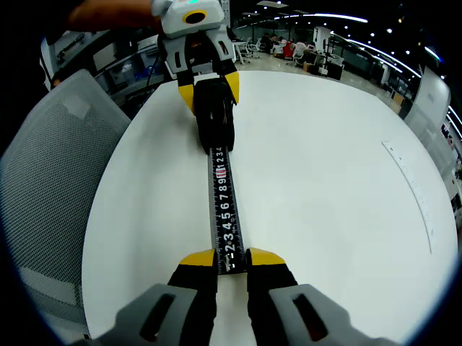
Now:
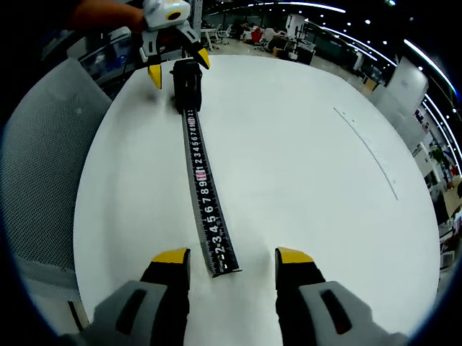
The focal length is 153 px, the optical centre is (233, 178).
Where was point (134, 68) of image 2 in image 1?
[161, 81]
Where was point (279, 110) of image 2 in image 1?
[329, 150]
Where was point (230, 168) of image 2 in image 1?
[268, 246]
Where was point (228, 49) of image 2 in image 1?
[259, 63]
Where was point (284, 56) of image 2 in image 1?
[315, 71]
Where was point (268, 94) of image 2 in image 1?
[313, 125]
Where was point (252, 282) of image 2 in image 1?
out of view
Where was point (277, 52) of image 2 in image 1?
[308, 68]
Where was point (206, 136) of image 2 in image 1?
[238, 193]
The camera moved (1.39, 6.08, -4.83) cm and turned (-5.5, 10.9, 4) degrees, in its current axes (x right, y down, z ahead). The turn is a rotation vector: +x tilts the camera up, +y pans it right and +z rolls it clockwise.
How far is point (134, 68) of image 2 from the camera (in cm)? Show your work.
In image 1: (161, 81)
Lens distortion: too large to triangulate
Depth ~ 68.7 cm
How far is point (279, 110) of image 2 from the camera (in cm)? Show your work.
In image 1: (329, 150)
Lens distortion: too large to triangulate
Depth ~ 26.9 cm
